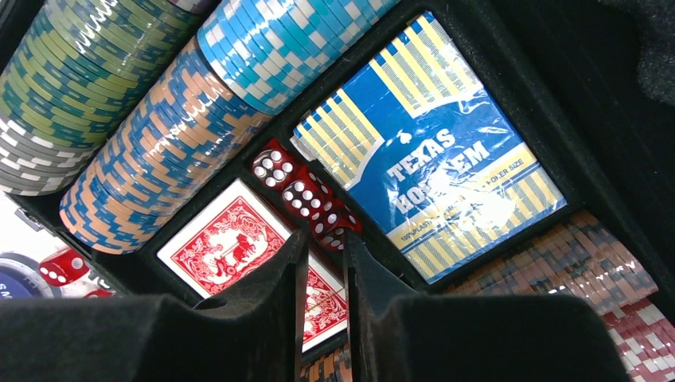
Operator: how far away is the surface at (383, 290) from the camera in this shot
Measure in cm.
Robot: 8.2
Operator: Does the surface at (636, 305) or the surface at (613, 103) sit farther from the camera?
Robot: surface at (636, 305)
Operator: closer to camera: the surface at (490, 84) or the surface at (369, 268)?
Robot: surface at (369, 268)
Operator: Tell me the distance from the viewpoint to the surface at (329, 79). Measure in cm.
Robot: 12.7
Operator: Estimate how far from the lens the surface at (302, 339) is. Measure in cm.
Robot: 12.7
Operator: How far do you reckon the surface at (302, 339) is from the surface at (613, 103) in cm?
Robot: 12.9
